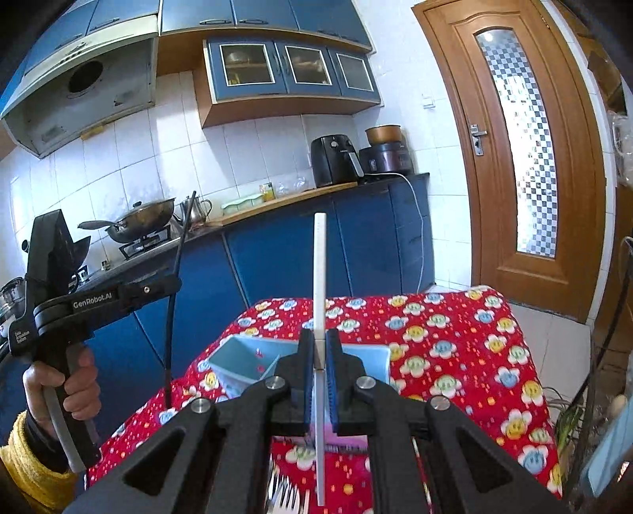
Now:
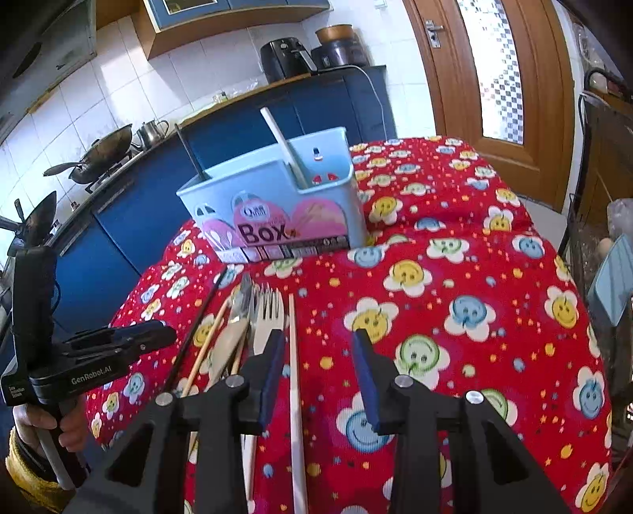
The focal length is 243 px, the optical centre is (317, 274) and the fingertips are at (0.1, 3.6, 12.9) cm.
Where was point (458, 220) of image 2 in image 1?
[478, 425]
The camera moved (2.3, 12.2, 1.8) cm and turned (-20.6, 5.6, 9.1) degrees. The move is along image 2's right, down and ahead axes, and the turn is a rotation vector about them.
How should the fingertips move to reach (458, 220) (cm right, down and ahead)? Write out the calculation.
In image 1: (478, 425)
Lens distortion: too large to triangulate
Depth ≈ 23.4 cm
Right of the camera ≈ 15.8 cm
Down from the camera ≈ -6.1 cm
From the fingertips = (right, down, depth) - fingertips = (15.8, -6.1, 23.4) - (0.1, 3.6, 12.9) = (15.7, -9.7, 10.5) cm
If I closed now, would that point be between the fingertips? no
